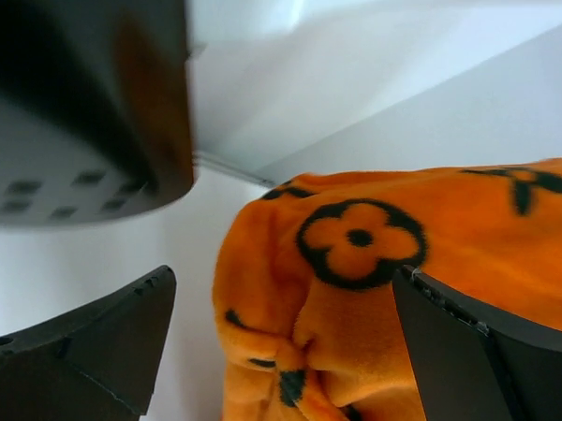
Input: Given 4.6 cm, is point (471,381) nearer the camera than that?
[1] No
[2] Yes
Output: [1]
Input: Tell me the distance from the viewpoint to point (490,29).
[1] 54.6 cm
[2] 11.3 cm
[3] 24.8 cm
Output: [1]
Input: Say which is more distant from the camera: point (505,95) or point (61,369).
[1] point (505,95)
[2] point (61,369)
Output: [1]
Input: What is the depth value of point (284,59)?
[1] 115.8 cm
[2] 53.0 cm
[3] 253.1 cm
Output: [2]
